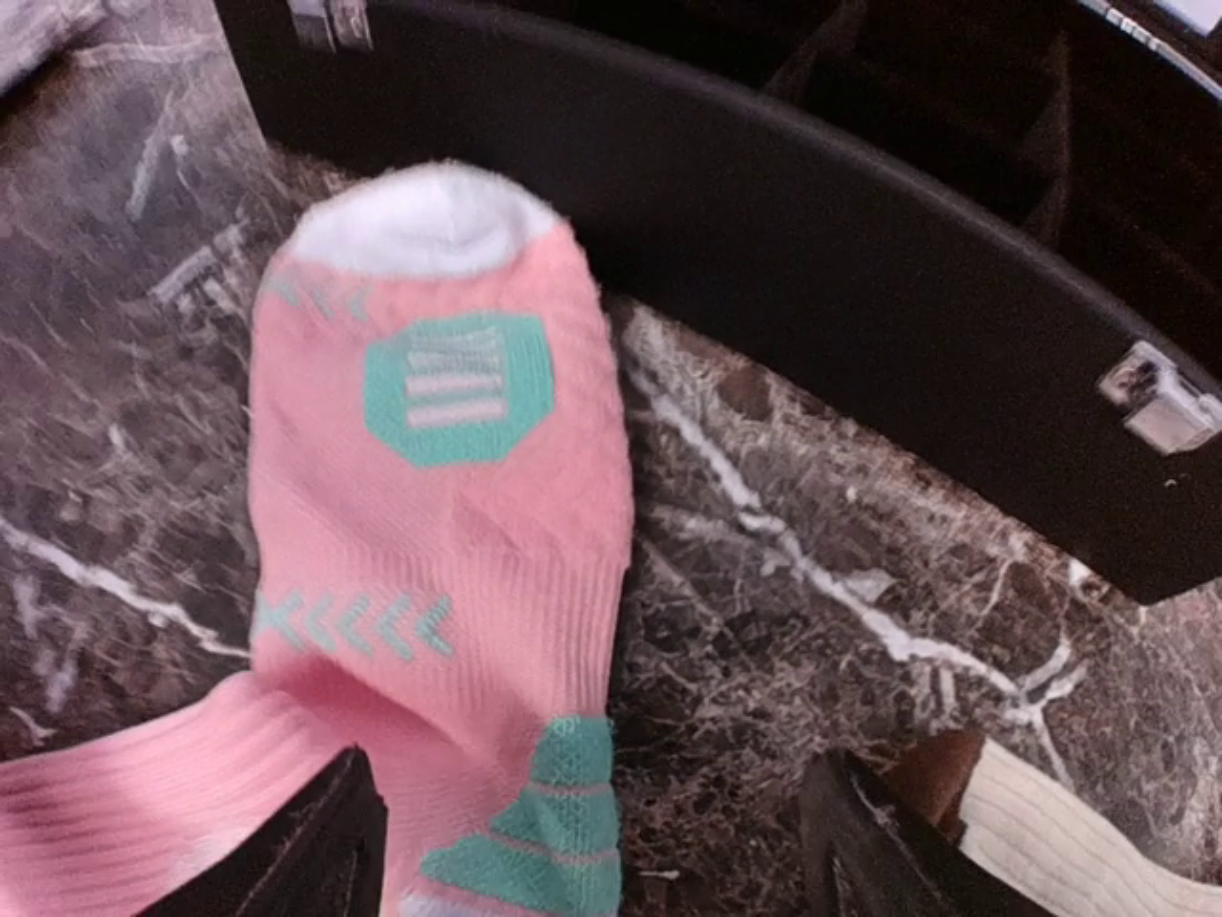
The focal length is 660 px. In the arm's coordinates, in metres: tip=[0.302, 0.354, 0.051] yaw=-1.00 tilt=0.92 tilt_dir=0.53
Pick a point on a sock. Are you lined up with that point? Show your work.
Sock: at (443, 478)
Going straight down, the gripper lands at: (588, 788)
Offset right in the image ~ -0.032 m
Offset up in the image ~ 0.063 m
Image right, in the arm's axes = (cos(yaw), sin(yaw)) = (cos(-1.00), sin(-1.00)) = (0.540, -0.841)
Image up, in the arm's axes = (-sin(yaw), cos(yaw)) = (0.841, 0.540)
Move = offset right * image right + offset up * image up = -0.032 * (0.540, -0.841) + 0.063 * (0.841, 0.540) = (0.036, 0.061) m
Target = tip + move = (0.302, 0.354) + (0.036, 0.061) = (0.338, 0.415) m
Length of the move = sqrt(0.036**2 + 0.061**2) = 0.071 m
Lined up (within 0.02 m)? 0.071 >= 0.02, so no
